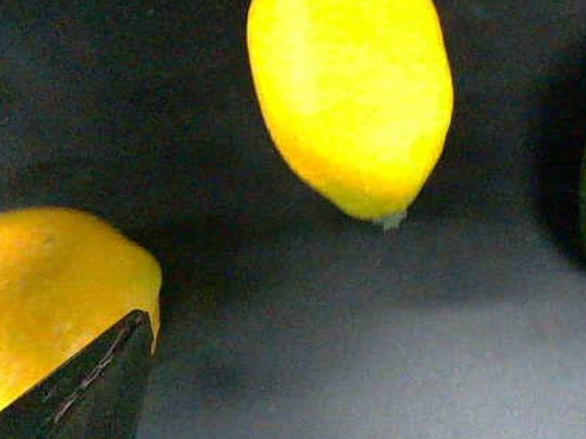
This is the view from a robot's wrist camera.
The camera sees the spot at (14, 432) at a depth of 7.2 centimetres.
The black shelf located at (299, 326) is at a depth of 18.4 centimetres.
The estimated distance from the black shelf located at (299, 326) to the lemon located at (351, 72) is 8.9 centimetres.
